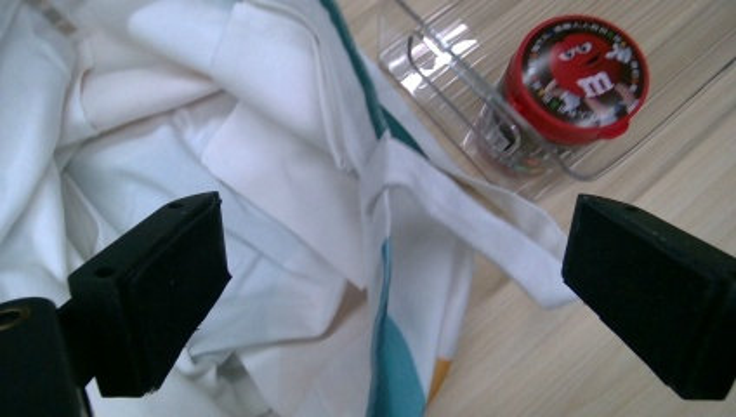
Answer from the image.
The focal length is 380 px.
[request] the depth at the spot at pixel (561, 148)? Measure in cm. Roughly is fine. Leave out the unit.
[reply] 20
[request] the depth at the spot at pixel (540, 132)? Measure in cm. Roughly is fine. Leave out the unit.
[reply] 19
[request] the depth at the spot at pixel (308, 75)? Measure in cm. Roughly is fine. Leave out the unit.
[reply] 23
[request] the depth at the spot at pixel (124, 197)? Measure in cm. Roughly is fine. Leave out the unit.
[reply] 25
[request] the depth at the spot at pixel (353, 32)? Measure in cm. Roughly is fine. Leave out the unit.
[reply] 28
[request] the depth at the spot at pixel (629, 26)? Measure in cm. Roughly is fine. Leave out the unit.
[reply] 28
